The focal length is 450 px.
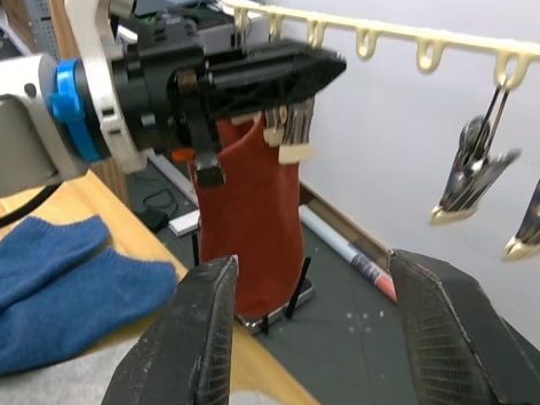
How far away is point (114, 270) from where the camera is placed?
0.392 metres

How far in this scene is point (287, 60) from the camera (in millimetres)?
213

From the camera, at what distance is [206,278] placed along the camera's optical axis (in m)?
0.084

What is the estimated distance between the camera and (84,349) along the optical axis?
0.335 metres

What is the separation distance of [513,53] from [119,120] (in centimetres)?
15.8

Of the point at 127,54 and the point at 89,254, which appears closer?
the point at 127,54

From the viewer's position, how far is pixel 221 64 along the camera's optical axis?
0.216 meters

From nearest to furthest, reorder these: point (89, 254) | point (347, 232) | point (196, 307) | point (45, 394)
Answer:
1. point (196, 307)
2. point (45, 394)
3. point (89, 254)
4. point (347, 232)

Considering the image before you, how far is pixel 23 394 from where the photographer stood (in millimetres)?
302

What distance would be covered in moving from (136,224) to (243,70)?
0.937 feet

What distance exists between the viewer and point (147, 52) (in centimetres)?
20.0

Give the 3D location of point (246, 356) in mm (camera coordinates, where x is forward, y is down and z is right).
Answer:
(342, 119, -18)

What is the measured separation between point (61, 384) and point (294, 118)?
243 millimetres

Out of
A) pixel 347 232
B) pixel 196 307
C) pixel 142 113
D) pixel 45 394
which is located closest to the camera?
pixel 196 307

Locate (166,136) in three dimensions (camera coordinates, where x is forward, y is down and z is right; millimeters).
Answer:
(211, -30, -48)

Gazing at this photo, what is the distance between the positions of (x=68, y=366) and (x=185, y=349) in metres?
0.303

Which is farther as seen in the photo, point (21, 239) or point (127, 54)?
point (21, 239)

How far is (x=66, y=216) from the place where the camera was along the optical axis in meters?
0.457

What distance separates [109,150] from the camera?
0.212 m

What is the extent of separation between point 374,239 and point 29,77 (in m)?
1.145

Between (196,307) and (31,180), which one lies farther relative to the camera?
(31,180)

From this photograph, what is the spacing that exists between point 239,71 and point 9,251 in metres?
0.312

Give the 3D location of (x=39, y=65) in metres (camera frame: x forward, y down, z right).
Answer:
(0.201, -0.060, -0.102)
